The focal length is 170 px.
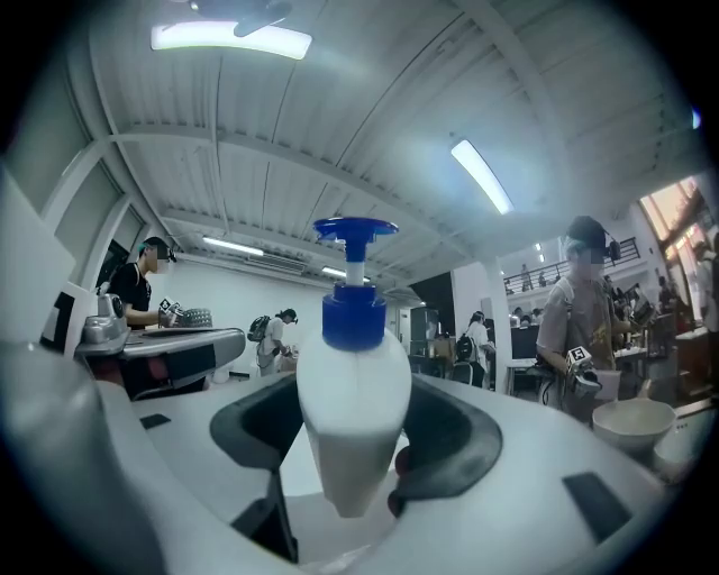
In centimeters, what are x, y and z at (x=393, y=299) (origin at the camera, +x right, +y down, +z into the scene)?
(116.0, 38.5, 559.1)

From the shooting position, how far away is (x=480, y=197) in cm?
170.9

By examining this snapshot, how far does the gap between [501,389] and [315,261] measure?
4224mm

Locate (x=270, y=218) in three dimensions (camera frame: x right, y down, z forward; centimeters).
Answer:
(-138.6, -108.5, 236.9)

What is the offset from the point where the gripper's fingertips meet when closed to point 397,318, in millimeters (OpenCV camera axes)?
(1275, 968, 5419)

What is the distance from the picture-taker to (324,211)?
2251 millimetres

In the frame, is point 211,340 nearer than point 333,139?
Yes

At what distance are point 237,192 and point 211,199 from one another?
0.516m

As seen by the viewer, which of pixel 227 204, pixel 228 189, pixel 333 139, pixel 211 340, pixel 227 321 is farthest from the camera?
pixel 227 321

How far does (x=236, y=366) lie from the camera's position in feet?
9.933

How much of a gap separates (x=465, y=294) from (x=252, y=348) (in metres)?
4.845

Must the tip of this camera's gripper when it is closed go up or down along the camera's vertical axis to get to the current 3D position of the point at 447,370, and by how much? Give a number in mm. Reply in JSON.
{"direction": "down", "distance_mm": 1457}

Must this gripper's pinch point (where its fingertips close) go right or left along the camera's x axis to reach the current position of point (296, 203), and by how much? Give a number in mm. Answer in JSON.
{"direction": "left", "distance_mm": 852}

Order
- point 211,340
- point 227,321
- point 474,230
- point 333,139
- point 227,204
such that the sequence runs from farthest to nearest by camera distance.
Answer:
point 227,321, point 474,230, point 227,204, point 333,139, point 211,340

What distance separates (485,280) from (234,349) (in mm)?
5512

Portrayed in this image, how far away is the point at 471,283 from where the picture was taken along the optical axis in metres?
3.593

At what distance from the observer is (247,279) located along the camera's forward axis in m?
3.595

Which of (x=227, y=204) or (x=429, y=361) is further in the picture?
(x=429, y=361)

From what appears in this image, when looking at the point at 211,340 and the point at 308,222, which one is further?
the point at 308,222

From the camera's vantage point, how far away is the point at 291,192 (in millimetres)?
1916

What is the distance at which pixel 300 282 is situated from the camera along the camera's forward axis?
3.930 m

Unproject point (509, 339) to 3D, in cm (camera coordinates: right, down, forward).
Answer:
(228.2, 78.9, 202.0)

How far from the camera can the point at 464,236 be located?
2536mm

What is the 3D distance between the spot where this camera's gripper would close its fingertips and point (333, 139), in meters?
1.857

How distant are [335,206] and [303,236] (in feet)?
3.198

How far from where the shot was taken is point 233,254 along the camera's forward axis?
3.211 m

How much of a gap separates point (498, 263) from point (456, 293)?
0.997 m
